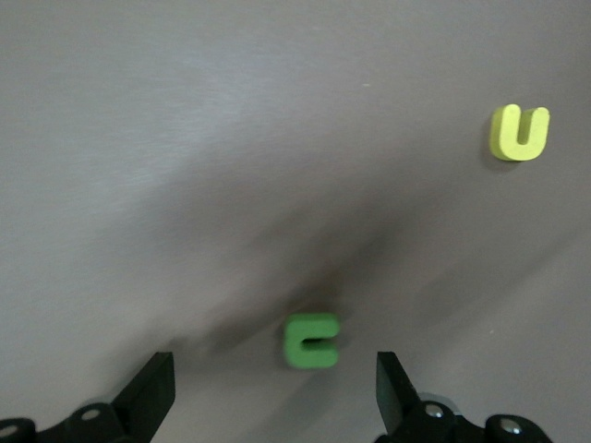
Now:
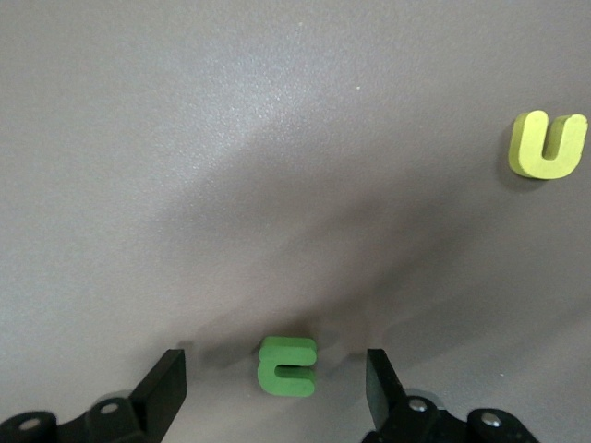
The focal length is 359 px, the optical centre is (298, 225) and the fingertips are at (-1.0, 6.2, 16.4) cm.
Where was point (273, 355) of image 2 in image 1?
[298, 330]
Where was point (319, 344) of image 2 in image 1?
[339, 317]
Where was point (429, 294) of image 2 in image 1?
[432, 264]
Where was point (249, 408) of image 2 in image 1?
[275, 383]
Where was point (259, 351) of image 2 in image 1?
[286, 327]
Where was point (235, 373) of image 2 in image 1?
[254, 353]
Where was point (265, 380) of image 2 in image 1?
[292, 355]
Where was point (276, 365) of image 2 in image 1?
[302, 339]
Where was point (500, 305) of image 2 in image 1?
[489, 270]
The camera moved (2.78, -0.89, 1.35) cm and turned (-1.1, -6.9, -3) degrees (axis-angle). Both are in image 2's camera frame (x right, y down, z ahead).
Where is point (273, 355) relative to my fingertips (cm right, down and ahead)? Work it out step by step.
Match in image 1: (298, 330)
Lens distortion: small
Corrected for the turn = (298, 330) rotated by (1.1, 6.9, 3) degrees = (336, 324)
Parallax in x = 336 - 273 = 63 px
Pixels from centre = 336 - 298 = 38 px
Depth = (focal length * move right - pixels from centre * move ahead) / parallax = (359 * 2.78 - 38 * 1.35) / 63 = (998.02 - 51.3) / 63 = 946.72 / 63 = 15.0 cm
Right of the camera = (x - centre x) * depth / focal length = (273 - 298) * 15.0 / 359 = -1.0 cm
Down from the camera = (y - centre y) * depth / focal length = (355 - 225) * 15.0 / 359 = 5.4 cm
From the fingertips = (right, down, depth) - fingertips = (-1.0, 5.4, 15.0) - (-1.0, 6.2, 16.4) = (0.0, -0.8, -1.4) cm
Between the fingers? yes
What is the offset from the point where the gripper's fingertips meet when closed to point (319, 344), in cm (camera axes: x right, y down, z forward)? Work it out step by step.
Match in image 1: (339, 317)
Lens distortion: small
Corrected for the turn = (339, 317) rotated by (1.1, 6.9, 3) degrees = (378, 315)
Parallax in x = 378 - 319 = 59 px
Pixels from centre = 378 - 298 = 80 px
Depth = (focal length * move right - pixels from centre * move ahead) / parallax = (359 * 2.78 - 80 * 1.35) / 59 = (998.02 - 108) / 59 = 890.02 / 59 = 15.1 cm
Right of the camera = (x - centre x) * depth / focal length = (319 - 298) * 15.1 / 359 = 0.9 cm
Down from the camera = (y - centre y) * depth / focal length = (344 - 225) * 15.1 / 359 = 5.0 cm
From the fingertips = (right, down, depth) - fingertips = (0.9, 5.0, 15.1) - (-1.0, 6.2, 16.4) = (1.9, -1.2, -1.3) cm
Between the fingers? maybe
